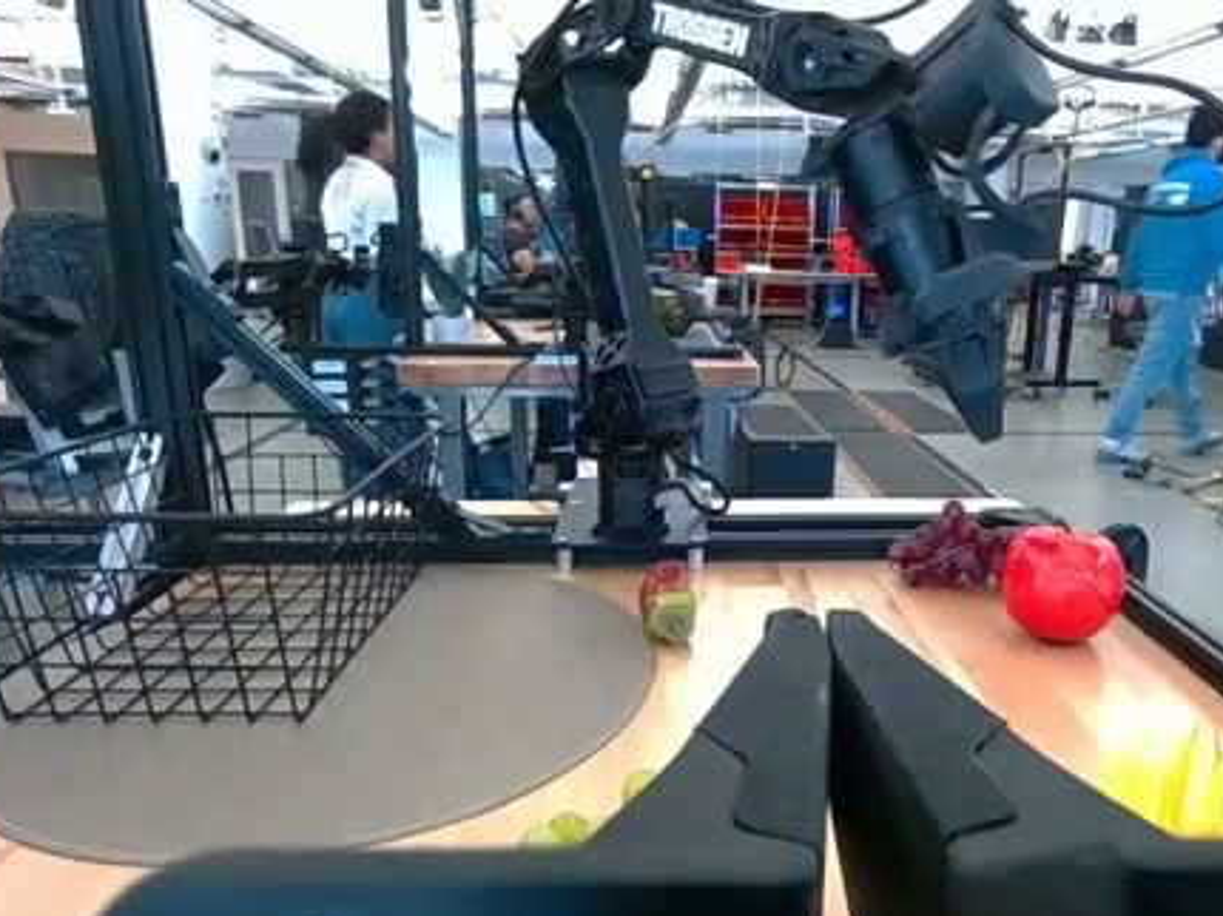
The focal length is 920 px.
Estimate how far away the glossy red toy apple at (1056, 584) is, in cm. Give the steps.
Physical size ≈ 7.6 cm
Edge pixels: (1006, 574), (1123, 599)
Apparent size = √((1123 − 1006)² + (599 − 574)²) = 120 px
Distance = focal length × physical size / apparent size = 920 × 7.6 / 120 = 58.3 cm
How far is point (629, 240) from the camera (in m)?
0.727
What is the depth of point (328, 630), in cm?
62.2
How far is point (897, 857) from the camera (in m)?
0.072
